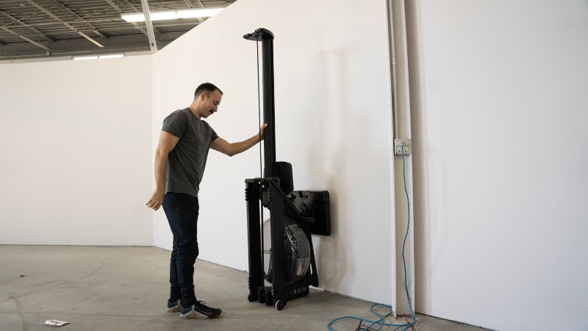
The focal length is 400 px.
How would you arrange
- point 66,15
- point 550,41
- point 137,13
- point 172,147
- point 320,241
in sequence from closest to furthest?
point 550,41 → point 172,147 → point 320,241 → point 137,13 → point 66,15

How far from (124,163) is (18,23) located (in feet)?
21.1

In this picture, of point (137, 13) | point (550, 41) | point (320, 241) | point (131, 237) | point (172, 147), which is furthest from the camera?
point (137, 13)

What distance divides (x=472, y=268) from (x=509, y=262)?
0.19 m

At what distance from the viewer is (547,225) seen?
1.82 meters

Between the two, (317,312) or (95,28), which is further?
(95,28)

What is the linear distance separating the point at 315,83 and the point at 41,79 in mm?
4735

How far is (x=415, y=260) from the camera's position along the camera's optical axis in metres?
2.28

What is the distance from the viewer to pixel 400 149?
224 cm

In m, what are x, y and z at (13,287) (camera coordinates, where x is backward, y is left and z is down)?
(-3.04, 2.13, 0.93)

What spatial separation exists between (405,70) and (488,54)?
442 mm

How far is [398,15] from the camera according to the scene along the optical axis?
2346 mm

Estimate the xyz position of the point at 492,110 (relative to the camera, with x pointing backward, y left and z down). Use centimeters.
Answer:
(-200, -99, -27)

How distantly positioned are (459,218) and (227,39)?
9.13ft

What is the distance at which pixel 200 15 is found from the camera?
737cm

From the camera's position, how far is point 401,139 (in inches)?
88.3

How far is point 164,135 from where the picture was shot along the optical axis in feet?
7.32

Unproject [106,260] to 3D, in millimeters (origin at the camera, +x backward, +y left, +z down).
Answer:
(-4250, 1990, 1005)

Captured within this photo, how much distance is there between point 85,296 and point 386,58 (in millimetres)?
2532

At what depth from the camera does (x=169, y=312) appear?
2.41 meters

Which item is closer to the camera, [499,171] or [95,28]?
[499,171]

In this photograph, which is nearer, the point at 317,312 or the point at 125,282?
the point at 317,312

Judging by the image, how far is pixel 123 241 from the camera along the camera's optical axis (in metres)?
5.35
